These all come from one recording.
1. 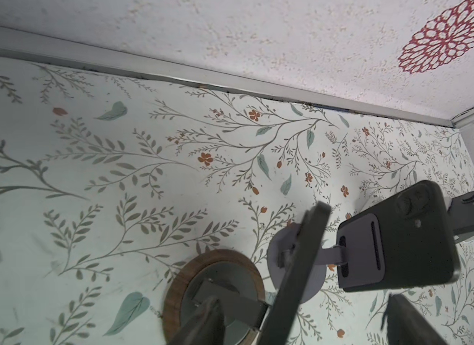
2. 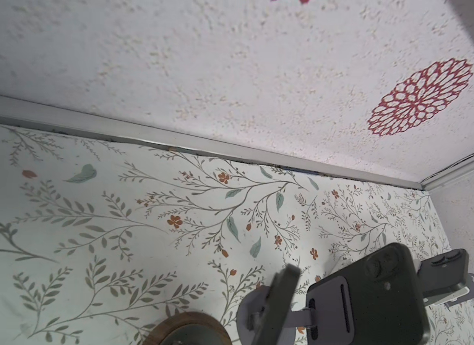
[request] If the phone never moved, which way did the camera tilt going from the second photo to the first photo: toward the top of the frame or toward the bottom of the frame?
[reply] toward the bottom of the frame
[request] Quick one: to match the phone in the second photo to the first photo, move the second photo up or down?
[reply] up
